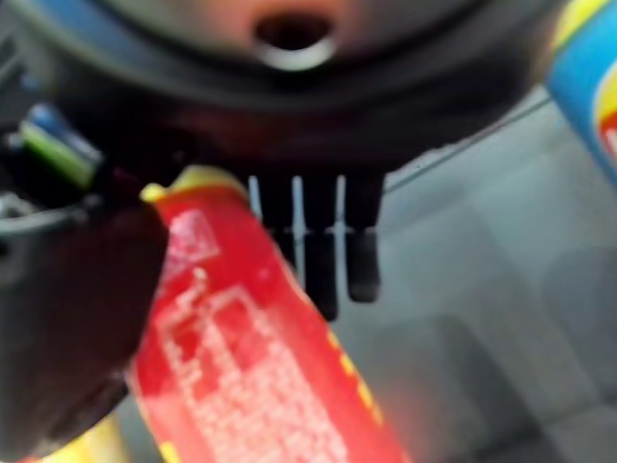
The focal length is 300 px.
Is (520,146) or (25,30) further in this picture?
(520,146)

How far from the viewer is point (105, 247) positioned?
62 mm

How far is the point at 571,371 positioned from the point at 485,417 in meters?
0.069

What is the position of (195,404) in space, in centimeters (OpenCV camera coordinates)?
(-3.3, 5.1, 8.6)

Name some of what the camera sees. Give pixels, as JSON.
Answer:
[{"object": "blue can", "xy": [594, 83]}]

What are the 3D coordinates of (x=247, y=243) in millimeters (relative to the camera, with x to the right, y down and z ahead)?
(-20, 4, 99)

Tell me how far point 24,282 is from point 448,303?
9.82 inches

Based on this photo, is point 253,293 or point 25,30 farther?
point 253,293

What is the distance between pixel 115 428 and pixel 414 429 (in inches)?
8.45

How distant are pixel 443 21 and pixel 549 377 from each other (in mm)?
262

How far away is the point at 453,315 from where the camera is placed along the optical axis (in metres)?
0.232

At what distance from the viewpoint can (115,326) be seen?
71 mm

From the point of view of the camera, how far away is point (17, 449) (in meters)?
0.074

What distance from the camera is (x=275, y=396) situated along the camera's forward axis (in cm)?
8.5

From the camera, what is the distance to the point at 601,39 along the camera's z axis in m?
0.099

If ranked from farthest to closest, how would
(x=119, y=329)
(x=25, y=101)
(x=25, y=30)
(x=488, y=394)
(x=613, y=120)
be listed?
(x=488, y=394) → (x=25, y=101) → (x=613, y=120) → (x=119, y=329) → (x=25, y=30)

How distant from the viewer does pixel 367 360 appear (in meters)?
0.244

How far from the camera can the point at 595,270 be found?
212 millimetres
